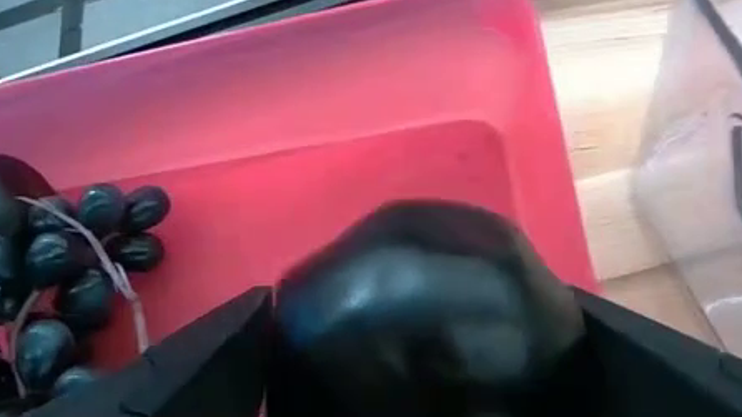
the pink tray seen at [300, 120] vertical offset from gripper line, tool frame (millimetres; use signs: + is down) ... -14
the pink tray L-R distance from jaws (millimetres; positive means right) ... -38
end effector lateral offset to the dark round fruit seen at [100, 206] (millimetres; use signs: + is right) ... -109
the pink tray depth (millimetres) ... 226
